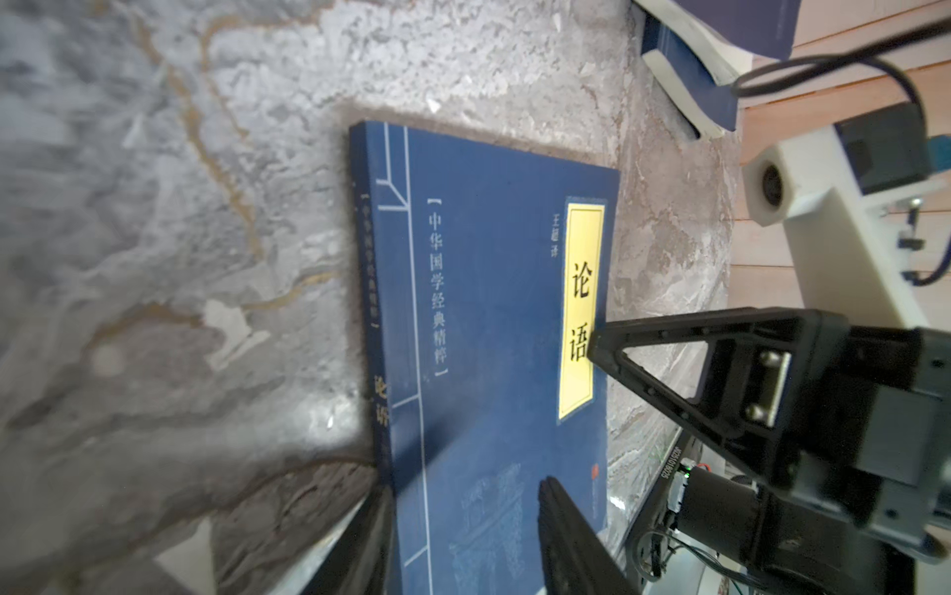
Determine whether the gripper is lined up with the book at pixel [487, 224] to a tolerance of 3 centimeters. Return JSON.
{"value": false}
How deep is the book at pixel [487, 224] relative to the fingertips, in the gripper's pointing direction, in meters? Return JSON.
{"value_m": 0.04}
